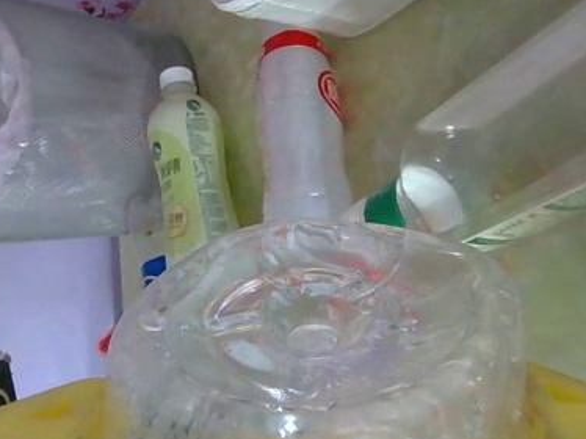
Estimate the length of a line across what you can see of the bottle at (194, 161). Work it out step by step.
Physical size ≈ 5.6 cm
Opposite edges: (156, 168), (224, 157)
Apparent size = √((224 − 156)² + (168 − 157)²) = 69 px
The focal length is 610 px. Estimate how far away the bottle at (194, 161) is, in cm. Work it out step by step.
Distance = focal length × physical size ÷ apparent size = 610 × 5.6 ÷ 69 = 49.5 cm
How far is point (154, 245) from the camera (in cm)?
51.3
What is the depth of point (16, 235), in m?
0.527
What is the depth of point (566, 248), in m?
0.270
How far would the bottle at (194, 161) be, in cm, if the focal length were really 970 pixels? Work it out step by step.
Distance = focal length × physical size ÷ apparent size = 970 × 5.6 ÷ 69 = 78.7 cm
